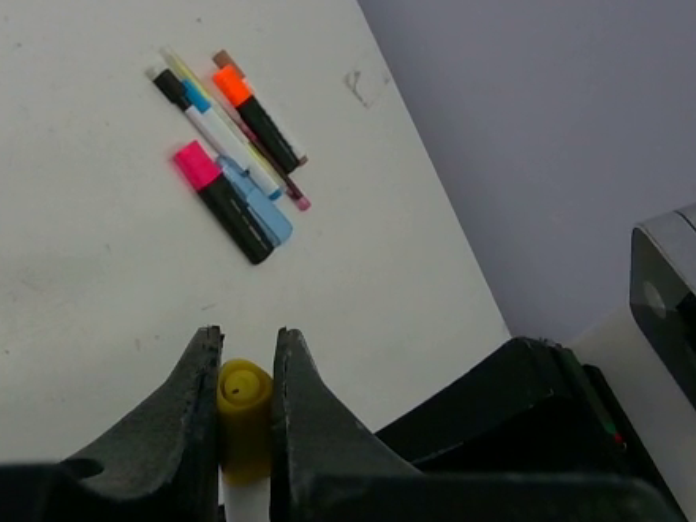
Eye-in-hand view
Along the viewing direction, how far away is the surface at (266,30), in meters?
0.592 meters.
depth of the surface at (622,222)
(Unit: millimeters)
699 millimeters.
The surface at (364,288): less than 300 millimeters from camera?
Nope.
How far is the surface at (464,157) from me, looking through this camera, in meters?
0.781 meters.
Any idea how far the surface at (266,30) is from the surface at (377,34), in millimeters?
257 millimeters.
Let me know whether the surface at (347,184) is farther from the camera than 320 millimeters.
Yep.
